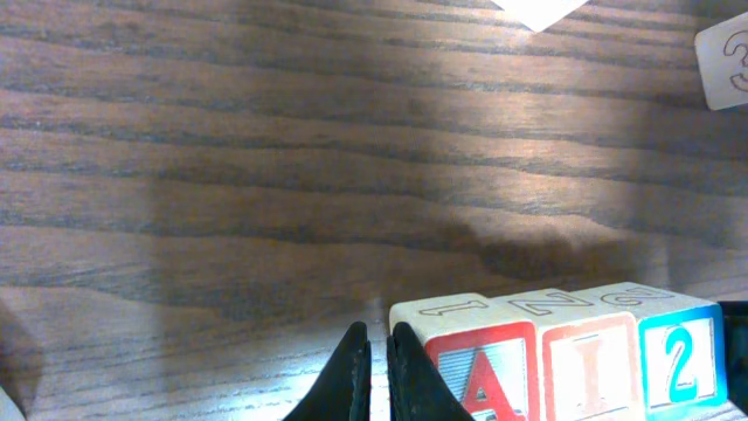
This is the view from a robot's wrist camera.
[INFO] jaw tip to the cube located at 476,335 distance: 26 mm
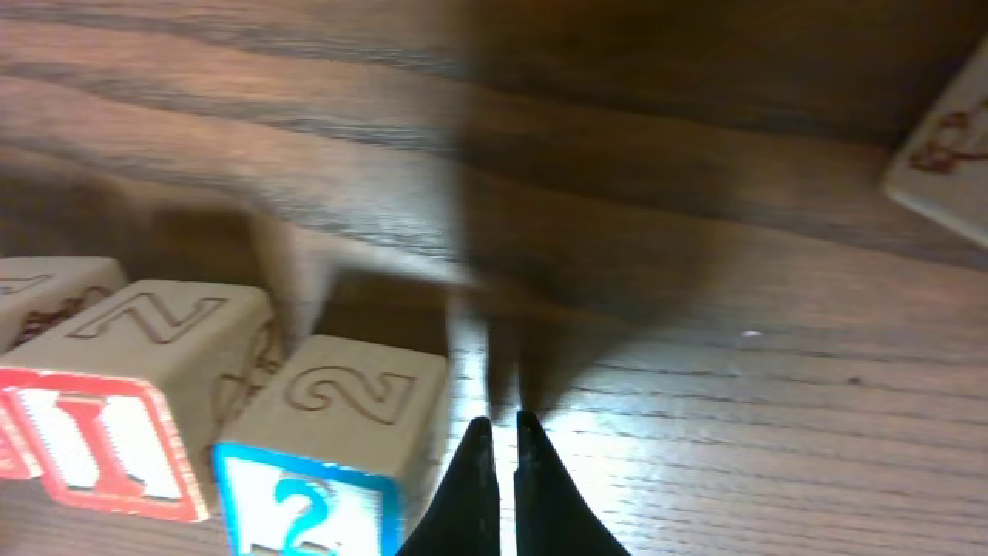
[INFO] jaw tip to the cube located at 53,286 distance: 85 mm
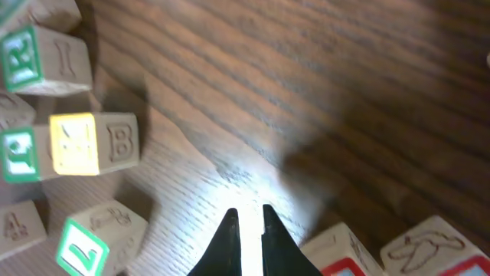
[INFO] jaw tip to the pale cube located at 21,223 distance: 171 mm
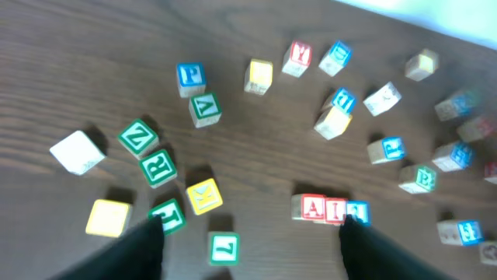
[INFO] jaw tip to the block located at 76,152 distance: 224 mm
